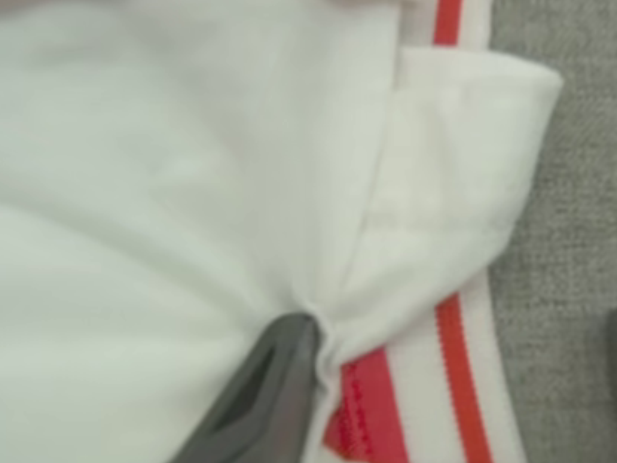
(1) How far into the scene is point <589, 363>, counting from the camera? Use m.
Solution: Somewhere near 0.087 m.
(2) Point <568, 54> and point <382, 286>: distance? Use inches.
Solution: roughly 1.6 in
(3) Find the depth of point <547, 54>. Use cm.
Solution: The depth is 9.8 cm.
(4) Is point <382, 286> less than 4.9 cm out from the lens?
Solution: no
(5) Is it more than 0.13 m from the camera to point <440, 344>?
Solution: no
